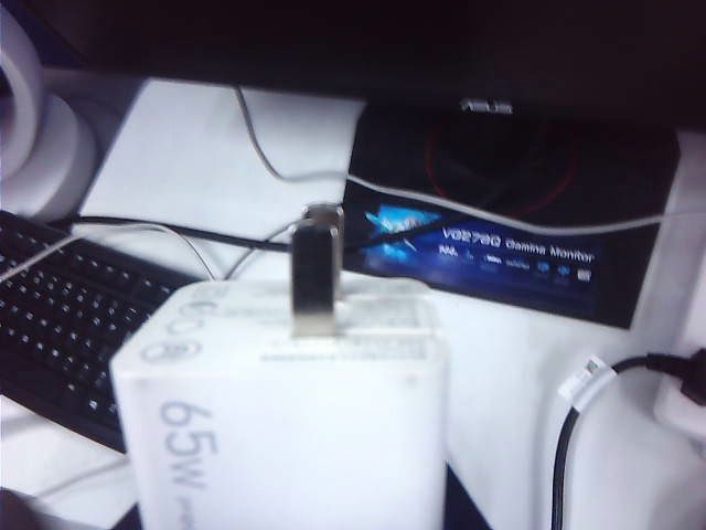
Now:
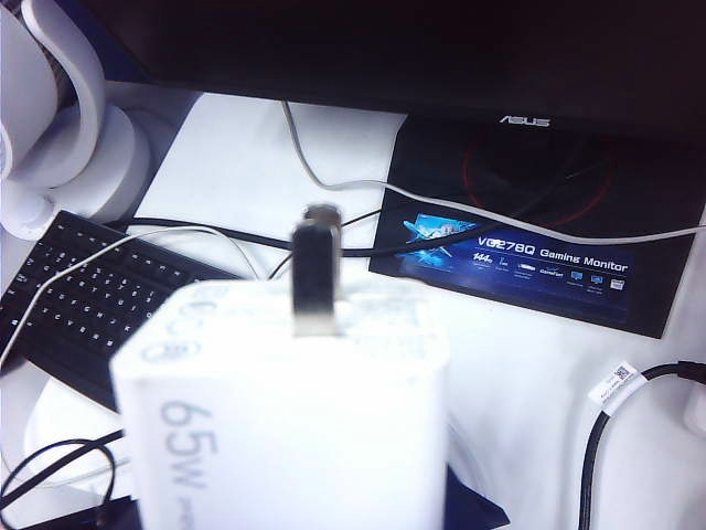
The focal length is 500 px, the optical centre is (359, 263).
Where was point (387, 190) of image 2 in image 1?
[349, 182]
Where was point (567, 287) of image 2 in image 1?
[534, 279]
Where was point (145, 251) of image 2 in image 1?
[91, 252]
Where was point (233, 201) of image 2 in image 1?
[185, 196]
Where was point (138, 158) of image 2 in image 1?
[82, 152]
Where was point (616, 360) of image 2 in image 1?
[584, 354]
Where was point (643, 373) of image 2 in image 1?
[612, 367]
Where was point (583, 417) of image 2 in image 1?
[552, 414]
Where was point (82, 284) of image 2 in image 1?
[23, 290]
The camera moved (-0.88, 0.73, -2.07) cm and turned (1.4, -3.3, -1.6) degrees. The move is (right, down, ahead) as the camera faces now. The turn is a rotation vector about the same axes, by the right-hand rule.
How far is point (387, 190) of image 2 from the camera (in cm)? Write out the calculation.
In image 1: (349, 182)
Lens distortion: small
Corrected for the turn = (349, 182) rotated by (-1.4, 3.3, 1.6) degrees = (380, 195)
Parallax in x = 380 − 387 = -7 px, too small to triangulate
Estimated depth ≈ 48.7 cm
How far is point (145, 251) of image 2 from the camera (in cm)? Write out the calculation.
In image 1: (91, 252)
Lens distortion: small
Corrected for the turn = (91, 252) rotated by (-1.4, 3.3, 1.6) degrees = (127, 257)
Parallax in x = 127 − 145 = -18 px
Pixels from centre = 127 − 359 = -232 px
Depth = (focal length × move right − pixels from centre × move ahead) / parallax = (500 × (-0.88) − (-232) × (-2.07)) / (-18) = (-440 − 480.24) / (-18) = -920.24 / (-18) = 51.1 cm
